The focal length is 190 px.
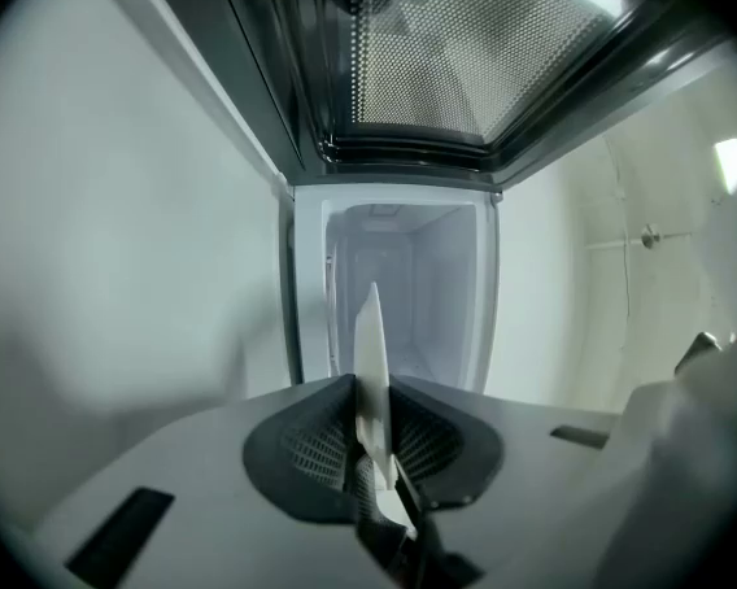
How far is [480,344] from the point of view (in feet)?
0.740

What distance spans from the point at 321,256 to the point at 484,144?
187 mm

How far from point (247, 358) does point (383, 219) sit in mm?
359

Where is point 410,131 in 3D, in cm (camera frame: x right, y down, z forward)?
(3.4, -12.6, 12.3)

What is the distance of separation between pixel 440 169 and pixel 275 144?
0.466ft

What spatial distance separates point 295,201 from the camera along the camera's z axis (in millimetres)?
186

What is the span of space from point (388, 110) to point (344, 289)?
0.376m

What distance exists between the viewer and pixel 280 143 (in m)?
0.115

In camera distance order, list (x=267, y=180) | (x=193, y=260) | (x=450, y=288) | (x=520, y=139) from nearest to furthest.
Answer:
1. (x=193, y=260)
2. (x=520, y=139)
3. (x=267, y=180)
4. (x=450, y=288)

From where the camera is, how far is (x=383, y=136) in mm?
129

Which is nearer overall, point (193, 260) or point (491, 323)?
point (193, 260)

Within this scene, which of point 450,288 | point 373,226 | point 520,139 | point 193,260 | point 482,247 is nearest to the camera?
point 193,260

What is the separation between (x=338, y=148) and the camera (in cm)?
13.6

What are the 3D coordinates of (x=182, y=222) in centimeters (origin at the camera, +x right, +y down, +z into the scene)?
(-9.0, -3.4, 6.8)

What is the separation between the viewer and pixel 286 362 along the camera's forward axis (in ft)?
0.755

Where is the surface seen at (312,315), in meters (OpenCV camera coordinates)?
(-0.062, 0.024, 0.209)

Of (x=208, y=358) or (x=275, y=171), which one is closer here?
(x=208, y=358)

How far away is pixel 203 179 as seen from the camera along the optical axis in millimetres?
76

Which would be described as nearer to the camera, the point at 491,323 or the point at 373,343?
the point at 373,343

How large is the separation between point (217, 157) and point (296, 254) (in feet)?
0.398

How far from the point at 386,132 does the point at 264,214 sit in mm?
126

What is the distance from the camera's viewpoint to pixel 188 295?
79 mm

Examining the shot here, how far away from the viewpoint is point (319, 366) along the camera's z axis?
0.221 m
